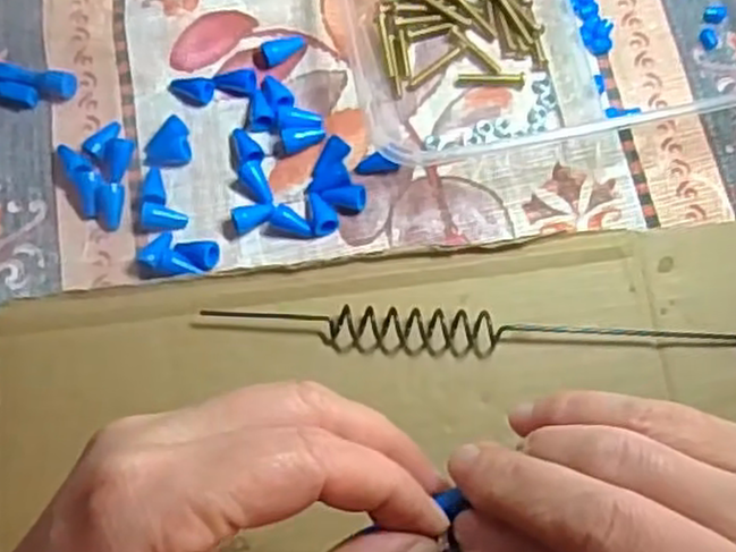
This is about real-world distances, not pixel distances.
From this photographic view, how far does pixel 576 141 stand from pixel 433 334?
9.6 cm

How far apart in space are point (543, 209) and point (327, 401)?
146mm

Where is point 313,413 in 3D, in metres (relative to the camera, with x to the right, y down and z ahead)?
(-0.013, 0.033, 0.207)

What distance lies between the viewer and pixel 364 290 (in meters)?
0.307

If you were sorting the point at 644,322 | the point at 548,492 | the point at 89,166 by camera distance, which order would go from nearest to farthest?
1. the point at 548,492
2. the point at 644,322
3. the point at 89,166

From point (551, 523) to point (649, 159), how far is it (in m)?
0.185

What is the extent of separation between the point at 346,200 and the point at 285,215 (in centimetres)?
2.4

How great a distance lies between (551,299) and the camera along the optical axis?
30.4cm

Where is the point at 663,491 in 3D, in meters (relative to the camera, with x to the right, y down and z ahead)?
(0.065, 0.047, 0.183)

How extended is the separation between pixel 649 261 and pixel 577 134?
0.190 feet

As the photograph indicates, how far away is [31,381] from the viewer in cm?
30.8

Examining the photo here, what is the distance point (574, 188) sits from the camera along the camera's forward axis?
321 mm

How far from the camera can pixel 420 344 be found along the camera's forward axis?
302mm

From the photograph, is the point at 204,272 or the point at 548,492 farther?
the point at 204,272

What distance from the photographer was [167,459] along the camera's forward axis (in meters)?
0.182

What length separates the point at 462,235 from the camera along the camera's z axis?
317 millimetres

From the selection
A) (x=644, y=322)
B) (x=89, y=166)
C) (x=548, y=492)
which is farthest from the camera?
(x=89, y=166)

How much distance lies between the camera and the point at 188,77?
0.347m

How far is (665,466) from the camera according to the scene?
18.7cm

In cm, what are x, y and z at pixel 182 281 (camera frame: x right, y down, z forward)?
(-6.7, 0.2, 31.6)

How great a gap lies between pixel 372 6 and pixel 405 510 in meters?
0.223

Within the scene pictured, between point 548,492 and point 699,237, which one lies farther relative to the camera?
point 699,237
